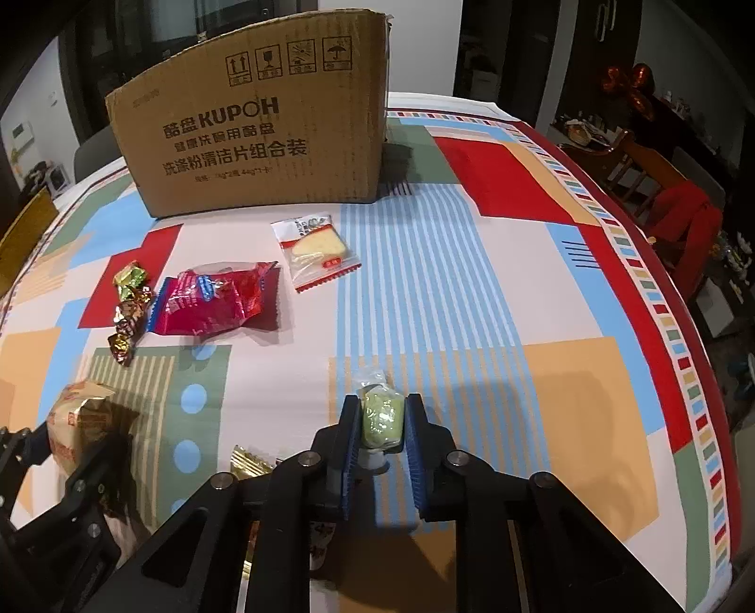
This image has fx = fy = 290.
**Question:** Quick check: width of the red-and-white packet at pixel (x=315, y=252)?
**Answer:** 36 mm

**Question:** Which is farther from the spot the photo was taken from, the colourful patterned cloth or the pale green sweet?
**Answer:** The colourful patterned cloth is more distant.

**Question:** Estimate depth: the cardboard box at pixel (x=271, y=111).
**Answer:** Depth: 141 mm.

